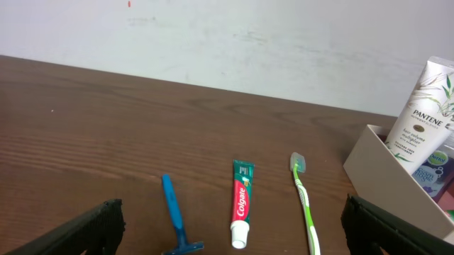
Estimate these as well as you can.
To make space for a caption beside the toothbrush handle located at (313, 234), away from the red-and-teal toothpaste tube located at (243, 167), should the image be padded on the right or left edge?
right

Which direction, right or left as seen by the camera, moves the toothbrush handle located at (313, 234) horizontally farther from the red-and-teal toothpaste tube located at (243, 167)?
right

